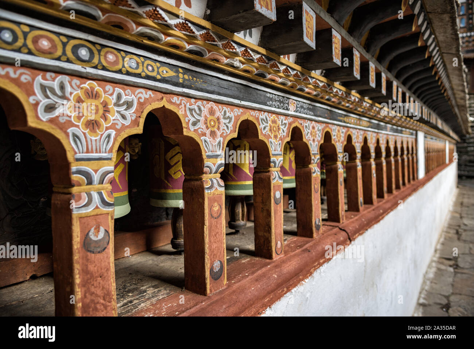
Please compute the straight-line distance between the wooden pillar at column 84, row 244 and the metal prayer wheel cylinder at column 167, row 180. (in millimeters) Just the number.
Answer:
543
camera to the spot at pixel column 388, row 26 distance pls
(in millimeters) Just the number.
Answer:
1993
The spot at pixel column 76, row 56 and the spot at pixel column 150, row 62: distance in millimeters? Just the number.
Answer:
200
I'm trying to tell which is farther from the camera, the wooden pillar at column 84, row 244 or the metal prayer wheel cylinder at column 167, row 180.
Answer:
metal prayer wheel cylinder
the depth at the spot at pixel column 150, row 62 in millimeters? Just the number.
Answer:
1011
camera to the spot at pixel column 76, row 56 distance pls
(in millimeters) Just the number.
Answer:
868
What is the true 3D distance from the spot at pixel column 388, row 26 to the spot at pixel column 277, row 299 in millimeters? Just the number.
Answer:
1539
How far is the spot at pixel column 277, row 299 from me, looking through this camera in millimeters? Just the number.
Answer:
1330
